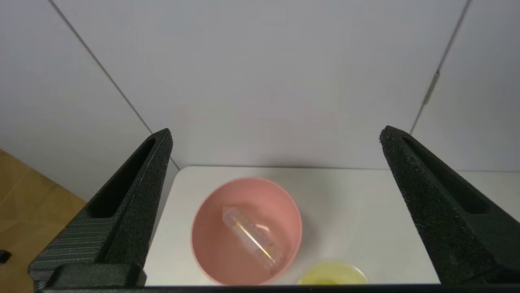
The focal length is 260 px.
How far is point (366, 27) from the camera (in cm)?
25.1
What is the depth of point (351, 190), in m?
0.438
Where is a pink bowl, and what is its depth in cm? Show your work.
Location: (228, 263)
Edge pixels: (191, 231), (302, 231)
Apparent span = 302 − 191 = 111 px
Real span ≈ 14.9 cm
Depth = focal length × real span / apparent span = 260 × 14.9 / 111 = 34.9 cm
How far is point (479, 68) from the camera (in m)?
0.270
